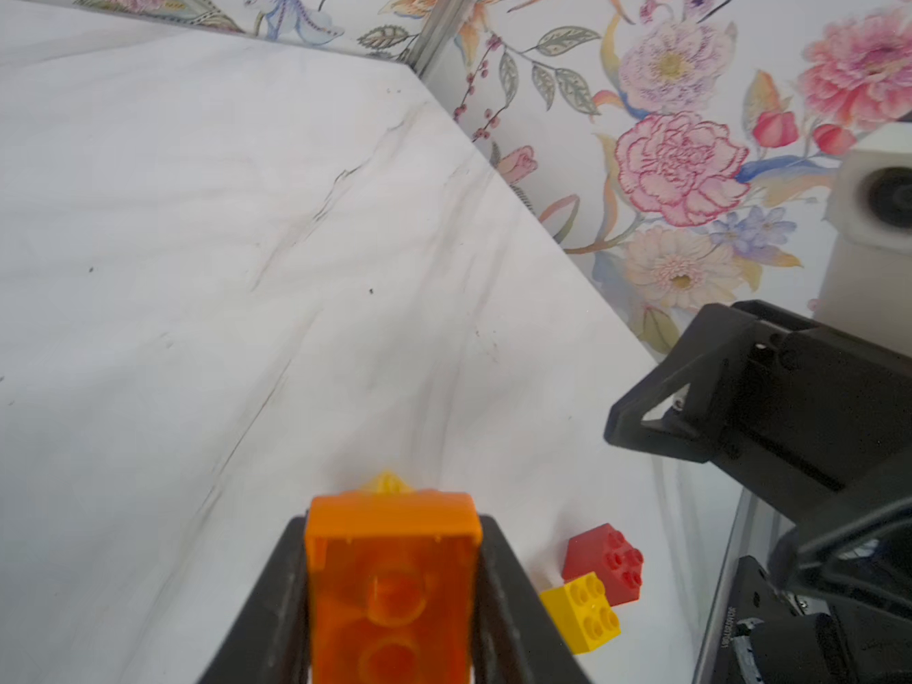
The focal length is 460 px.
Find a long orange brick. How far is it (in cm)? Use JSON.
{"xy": [389, 600], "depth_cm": 7.6}
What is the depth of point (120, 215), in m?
0.32
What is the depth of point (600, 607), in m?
0.28
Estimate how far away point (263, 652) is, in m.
0.06
